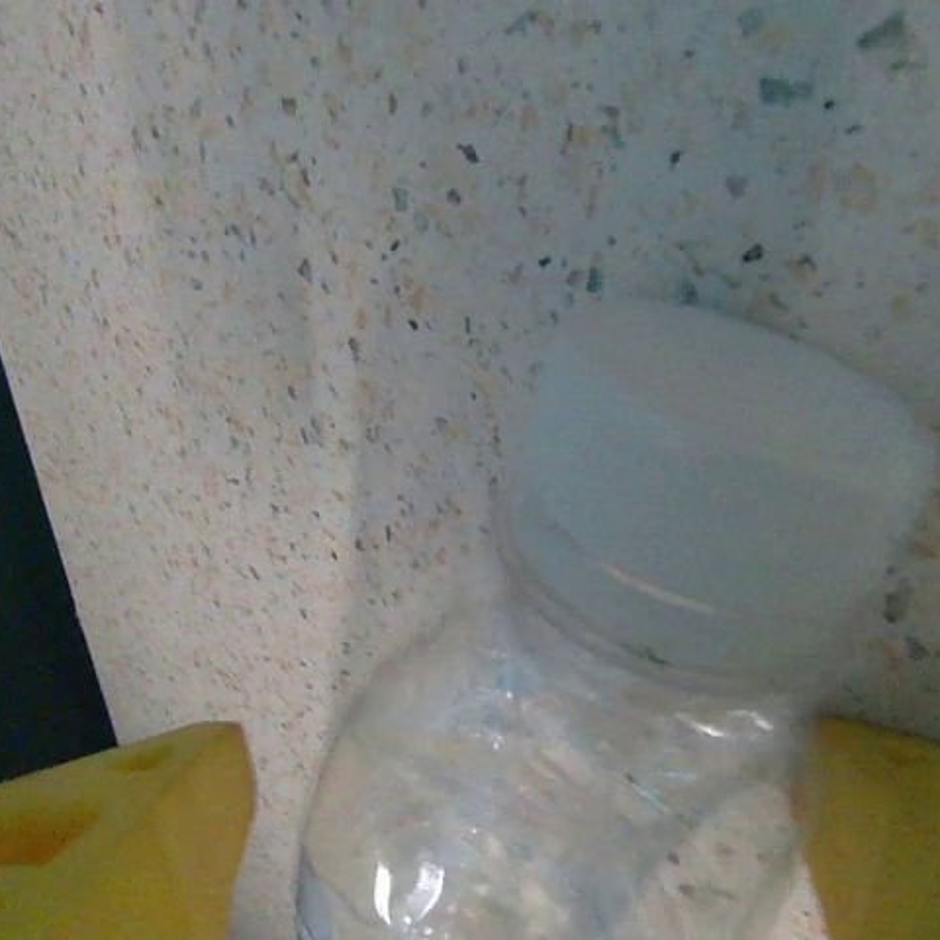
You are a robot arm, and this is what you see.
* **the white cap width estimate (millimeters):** 44
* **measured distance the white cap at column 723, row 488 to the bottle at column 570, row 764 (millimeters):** 57
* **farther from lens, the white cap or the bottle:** bottle
